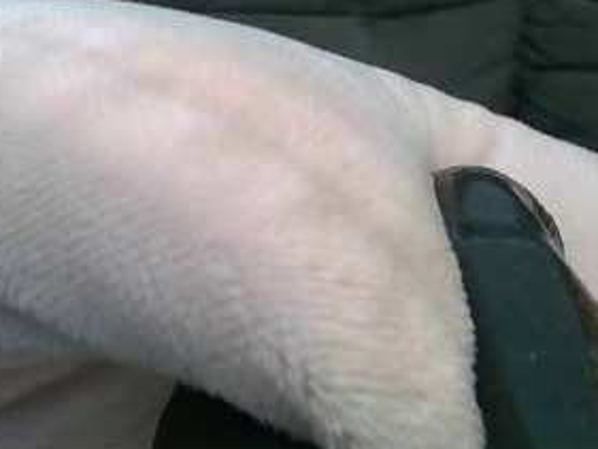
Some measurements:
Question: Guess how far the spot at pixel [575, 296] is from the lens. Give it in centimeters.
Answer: approximately 6.7 centimeters

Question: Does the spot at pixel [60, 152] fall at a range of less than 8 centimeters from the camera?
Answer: yes

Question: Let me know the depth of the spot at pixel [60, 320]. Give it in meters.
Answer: approximately 0.059 meters

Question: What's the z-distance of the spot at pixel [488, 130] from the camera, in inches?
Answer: approximately 4.3 inches

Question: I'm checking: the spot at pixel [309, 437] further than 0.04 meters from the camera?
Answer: yes

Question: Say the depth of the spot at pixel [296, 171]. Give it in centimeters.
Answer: approximately 6.1 centimeters

